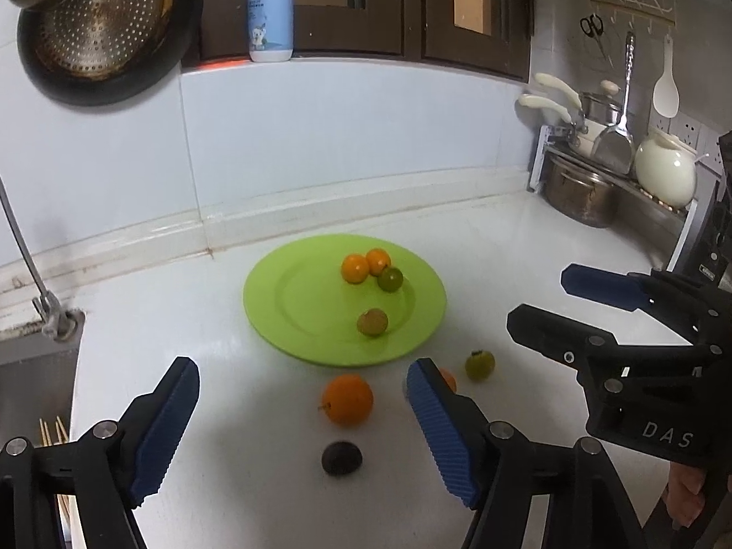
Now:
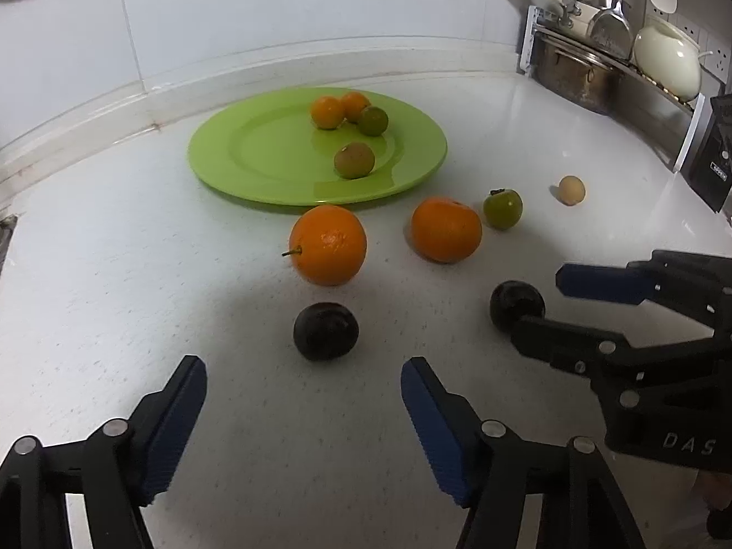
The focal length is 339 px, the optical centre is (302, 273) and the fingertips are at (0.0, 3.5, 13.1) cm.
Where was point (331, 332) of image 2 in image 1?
[345, 458]
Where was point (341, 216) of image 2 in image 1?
[358, 385]
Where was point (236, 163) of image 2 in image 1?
[281, 314]
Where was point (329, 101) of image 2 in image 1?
[356, 259]
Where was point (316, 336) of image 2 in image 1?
[334, 462]
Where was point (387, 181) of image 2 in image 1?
[397, 342]
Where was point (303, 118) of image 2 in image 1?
[334, 268]
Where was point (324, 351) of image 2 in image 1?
[338, 469]
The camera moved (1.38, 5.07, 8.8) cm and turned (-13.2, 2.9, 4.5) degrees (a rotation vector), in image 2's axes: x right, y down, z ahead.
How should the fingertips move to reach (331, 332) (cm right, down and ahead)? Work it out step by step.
Match in image 1: (345, 458)
Lens distortion: too large to triangulate
Depth ≈ 13.8 cm
Right of the camera = (x - centre x) * depth / focal length = (331 - 302) * 13.8 / 339 = 1.2 cm
Down from the camera = (y - centre y) * depth / focal length = (332 - 273) * 13.8 / 339 = 2.4 cm
Offset = (right, down, depth) - fingertips = (1.2, 2.4, 13.8) - (0.0, 3.5, 13.1) = (1.2, -1.1, 0.7) cm
If I closed now, would that point be between the fingertips? maybe
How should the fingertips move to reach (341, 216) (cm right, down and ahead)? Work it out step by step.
Match in image 1: (358, 385)
Lens distortion: too large to triangulate
Depth ≈ 16.4 cm
Right of the camera = (x - centre x) * depth / focal length = (341 - 302) * 16.4 / 339 = 1.9 cm
Down from the camera = (y - centre y) * depth / focal length = (216 - 273) * 16.4 / 339 = -2.8 cm
Offset = (right, down, depth) - fingertips = (1.9, -2.8, 16.4) - (0.0, 3.5, 13.1) = (1.9, -6.3, 3.3) cm
If I closed now, would that point be between the fingertips? no
